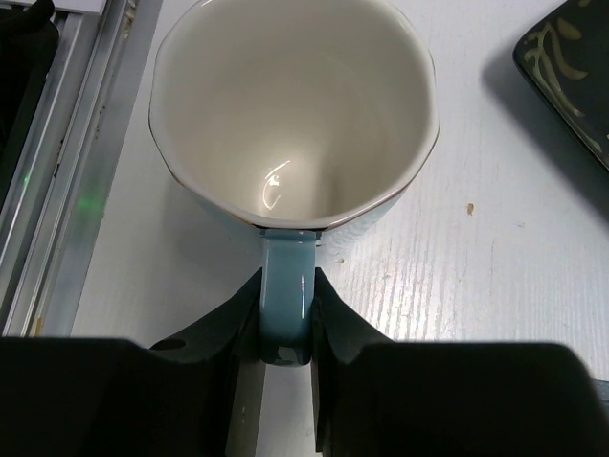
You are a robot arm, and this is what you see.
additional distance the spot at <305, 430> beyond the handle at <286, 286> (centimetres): 7.9
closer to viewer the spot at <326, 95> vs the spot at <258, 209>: spot at <326, 95>
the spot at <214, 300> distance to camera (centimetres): 20.1
